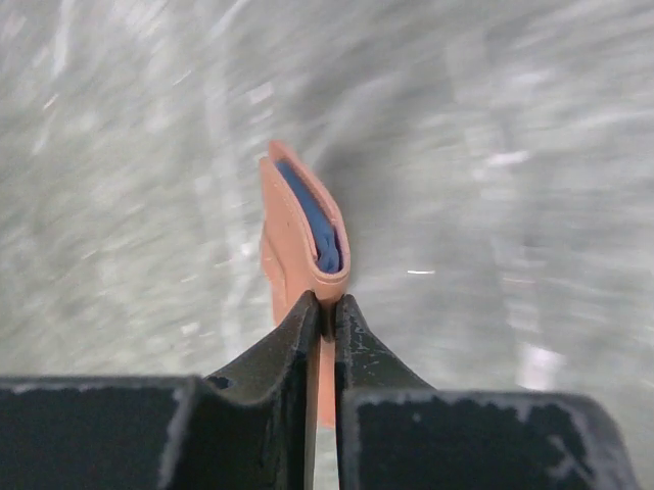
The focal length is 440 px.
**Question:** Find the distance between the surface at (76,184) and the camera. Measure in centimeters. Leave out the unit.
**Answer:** 24.8

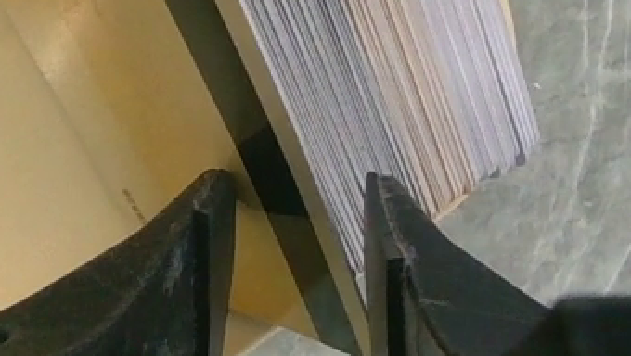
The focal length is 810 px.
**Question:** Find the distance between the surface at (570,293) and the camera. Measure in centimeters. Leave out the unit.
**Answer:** 33.3

